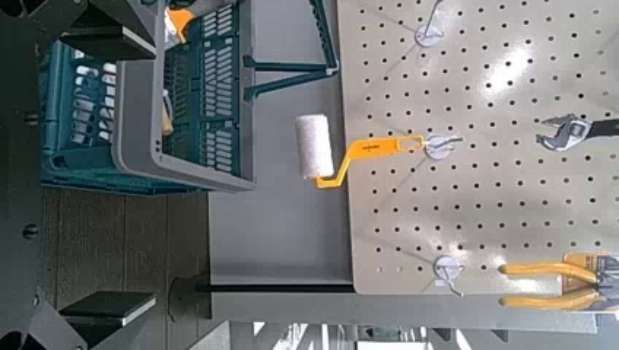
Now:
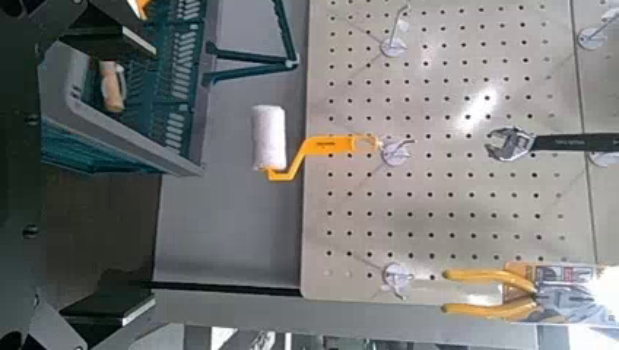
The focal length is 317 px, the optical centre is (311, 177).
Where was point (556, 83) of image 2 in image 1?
[610, 58]
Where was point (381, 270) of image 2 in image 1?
[432, 263]
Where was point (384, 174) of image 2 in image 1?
[428, 168]
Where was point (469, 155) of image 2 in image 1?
[515, 142]
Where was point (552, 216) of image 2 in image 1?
[608, 199]
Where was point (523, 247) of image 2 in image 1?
[578, 232]
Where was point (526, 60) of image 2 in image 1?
[575, 35]
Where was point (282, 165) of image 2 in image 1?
[329, 172]
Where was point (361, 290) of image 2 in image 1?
[412, 284]
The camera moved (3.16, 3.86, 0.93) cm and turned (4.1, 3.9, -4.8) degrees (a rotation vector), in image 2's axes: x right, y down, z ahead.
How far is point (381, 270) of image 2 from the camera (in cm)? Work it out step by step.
Match in image 1: (432, 263)
Lens distortion: small
Corrected for the turn = (432, 263) rotated by (-4.1, -3.9, 4.8) degrees = (402, 295)
Parallax in y = 295 − 270 = 25 px
Pixels from centre = 295 − 177 = 118 px
Depth = (focal length × move down − pixels from centre × move ahead) / parallax = (317 × 3.86 − 118 × 0.93) / 25 = (1223.62 − 109.74) / 25 = 1113.88 / 25 = 44.6 cm
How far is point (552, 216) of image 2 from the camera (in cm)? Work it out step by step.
Match in image 1: (608, 199)
Lens distortion: small
Corrected for the turn = (608, 199) rotated by (-4.1, -3.9, 4.8) degrees = (569, 243)
Parallax in y = 243 − 216 = 27 px
Pixels from centre = 243 − 177 = 66 px
Depth = (focal length × move down − pixels from centre × move ahead) / parallax = (317 × 3.86 − 66 × 0.93) / 27 = (1223.62 − 61.38) / 27 = 1162.24 / 27 = 43.0 cm
